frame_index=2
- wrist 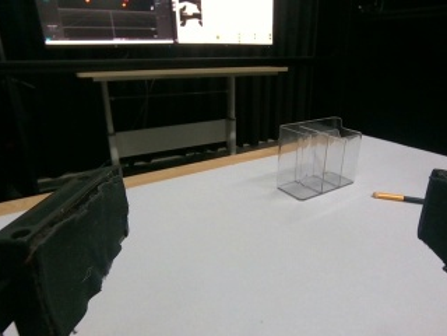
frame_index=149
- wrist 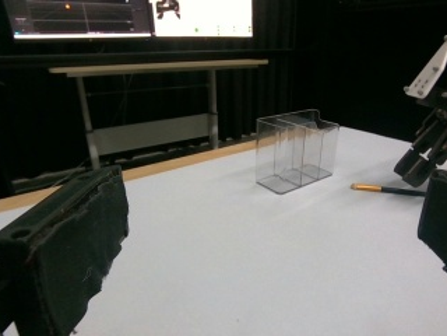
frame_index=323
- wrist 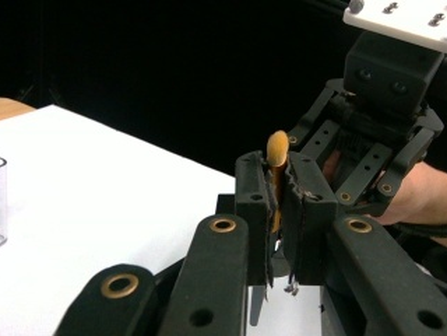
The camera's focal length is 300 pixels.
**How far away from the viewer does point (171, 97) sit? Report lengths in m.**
about 1.26 m

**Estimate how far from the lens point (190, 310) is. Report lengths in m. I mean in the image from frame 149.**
about 0.25 m

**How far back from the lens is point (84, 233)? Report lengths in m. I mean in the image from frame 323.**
about 0.33 m

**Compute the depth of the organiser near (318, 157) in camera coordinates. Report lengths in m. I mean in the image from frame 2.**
about 0.43 m

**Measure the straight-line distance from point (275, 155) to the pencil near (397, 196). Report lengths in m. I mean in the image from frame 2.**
about 0.26 m

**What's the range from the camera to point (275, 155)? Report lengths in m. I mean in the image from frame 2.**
about 0.63 m

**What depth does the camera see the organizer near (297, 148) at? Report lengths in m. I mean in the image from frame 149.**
about 0.43 m

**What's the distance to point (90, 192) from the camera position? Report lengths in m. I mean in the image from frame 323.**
about 0.39 m

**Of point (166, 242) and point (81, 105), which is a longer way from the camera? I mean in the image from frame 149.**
point (81, 105)

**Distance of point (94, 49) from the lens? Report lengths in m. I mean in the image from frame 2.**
about 1.56 m

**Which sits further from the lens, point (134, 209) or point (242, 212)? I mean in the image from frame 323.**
point (134, 209)

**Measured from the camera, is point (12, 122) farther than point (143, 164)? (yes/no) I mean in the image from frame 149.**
no

